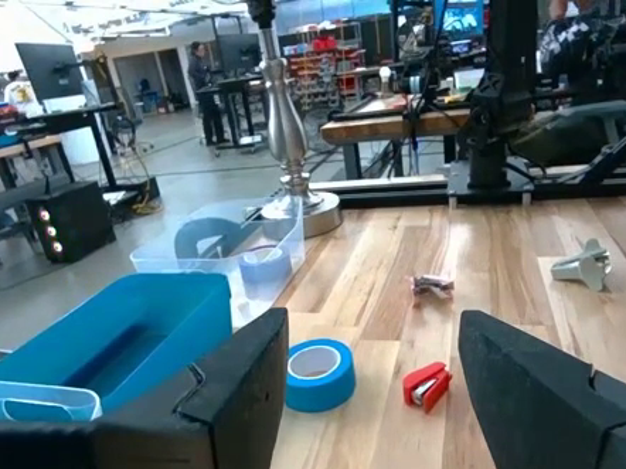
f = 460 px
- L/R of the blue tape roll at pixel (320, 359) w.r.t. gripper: Left.
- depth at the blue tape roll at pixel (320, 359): 37.9 cm.
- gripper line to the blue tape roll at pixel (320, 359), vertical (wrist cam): Down: 15.1 cm.
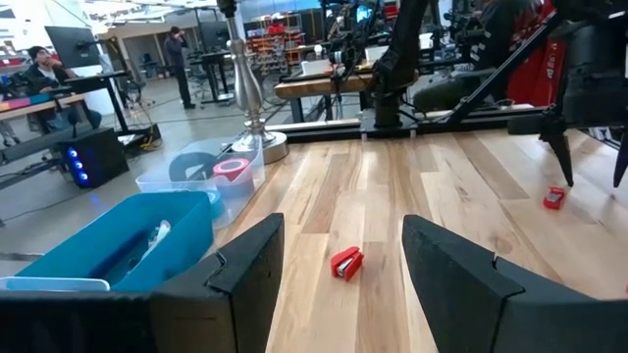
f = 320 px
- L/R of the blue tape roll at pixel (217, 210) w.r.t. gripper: Left.
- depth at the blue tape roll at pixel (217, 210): 45.7 cm.
